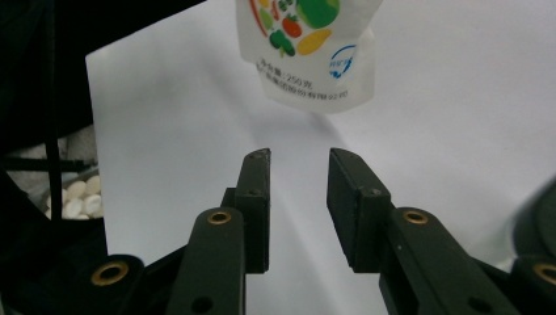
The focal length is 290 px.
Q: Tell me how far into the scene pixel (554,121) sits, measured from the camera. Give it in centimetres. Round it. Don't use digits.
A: eighteen centimetres
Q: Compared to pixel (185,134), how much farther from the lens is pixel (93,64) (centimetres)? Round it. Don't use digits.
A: ten centimetres
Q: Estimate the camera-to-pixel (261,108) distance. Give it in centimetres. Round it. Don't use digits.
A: twenty-four centimetres
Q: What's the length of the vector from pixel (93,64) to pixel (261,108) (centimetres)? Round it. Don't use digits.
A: twenty-four centimetres
